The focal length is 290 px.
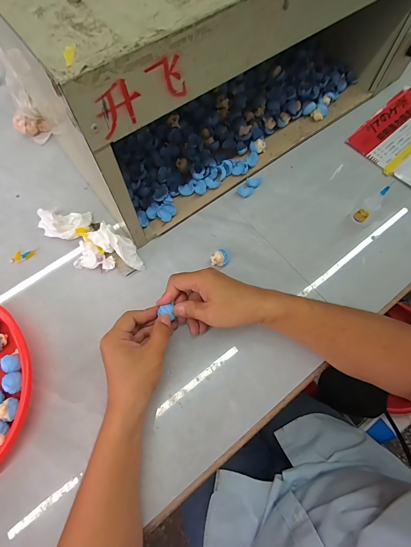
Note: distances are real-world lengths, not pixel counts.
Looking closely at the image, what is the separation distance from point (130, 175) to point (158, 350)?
29.8 cm

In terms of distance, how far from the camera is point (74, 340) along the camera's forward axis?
1.391 feet

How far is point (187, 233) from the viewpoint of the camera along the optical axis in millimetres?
492

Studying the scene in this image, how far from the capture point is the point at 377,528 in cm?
27.9

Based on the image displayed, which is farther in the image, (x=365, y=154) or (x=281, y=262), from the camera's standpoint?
(x=365, y=154)

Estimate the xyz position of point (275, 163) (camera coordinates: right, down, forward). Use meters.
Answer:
(0.129, -0.204, 0.539)

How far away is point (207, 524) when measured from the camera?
422 mm

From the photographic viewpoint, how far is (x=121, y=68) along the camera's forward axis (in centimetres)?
24.8

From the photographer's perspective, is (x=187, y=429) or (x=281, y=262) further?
(x=281, y=262)

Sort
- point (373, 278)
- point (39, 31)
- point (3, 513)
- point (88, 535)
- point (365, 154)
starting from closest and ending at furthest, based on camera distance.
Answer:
point (39, 31) → point (88, 535) → point (3, 513) → point (373, 278) → point (365, 154)

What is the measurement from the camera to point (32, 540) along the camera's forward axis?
0.344m

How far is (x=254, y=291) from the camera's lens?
14.79 inches

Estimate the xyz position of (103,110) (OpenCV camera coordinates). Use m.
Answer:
(-0.092, -0.148, 0.266)

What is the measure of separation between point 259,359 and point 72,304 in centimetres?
28.9

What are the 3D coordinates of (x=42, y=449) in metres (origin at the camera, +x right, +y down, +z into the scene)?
(-0.209, 0.226, 0.375)

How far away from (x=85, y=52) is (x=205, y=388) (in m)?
0.389

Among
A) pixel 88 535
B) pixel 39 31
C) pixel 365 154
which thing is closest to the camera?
pixel 39 31

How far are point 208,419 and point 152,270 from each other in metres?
0.231

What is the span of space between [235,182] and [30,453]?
498mm

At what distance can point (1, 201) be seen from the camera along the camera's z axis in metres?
0.521

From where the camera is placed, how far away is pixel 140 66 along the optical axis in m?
0.257

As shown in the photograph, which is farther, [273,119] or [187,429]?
[273,119]

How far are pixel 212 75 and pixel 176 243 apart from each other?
0.241 m
